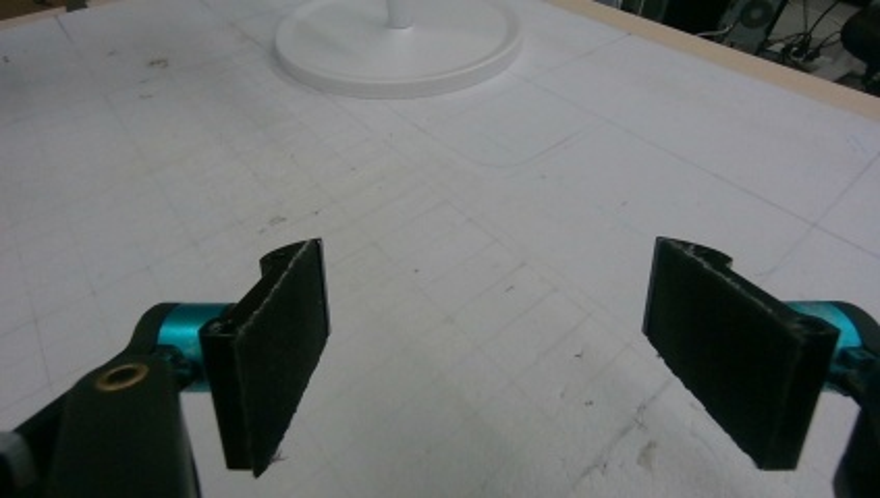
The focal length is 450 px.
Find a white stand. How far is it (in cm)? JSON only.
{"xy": [370, 48], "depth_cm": 35.6}
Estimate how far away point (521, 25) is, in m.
0.380
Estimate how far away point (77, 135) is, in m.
0.301
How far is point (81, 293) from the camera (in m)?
0.209
